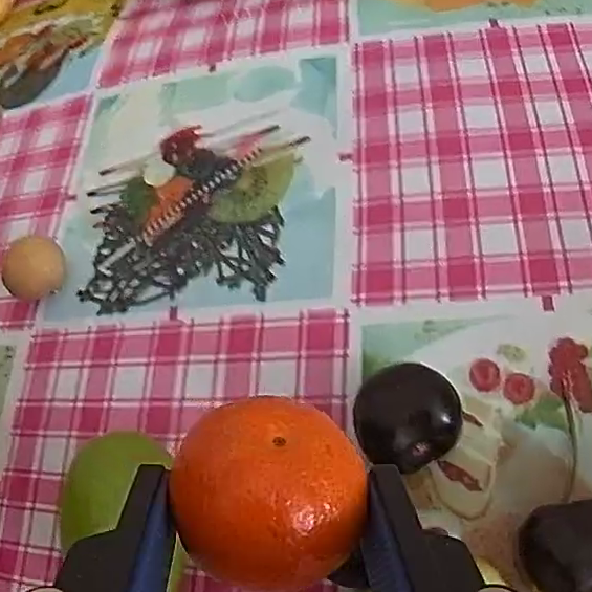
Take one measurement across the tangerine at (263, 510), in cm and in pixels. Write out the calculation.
True size ≈ 3.5 cm
Opposite edges: (251, 587), (283, 398)
Apparent size = √((283 − 251)² + (587 − 398)²) = 192 px
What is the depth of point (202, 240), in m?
0.234
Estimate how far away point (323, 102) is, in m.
0.245
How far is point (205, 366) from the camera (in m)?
0.209
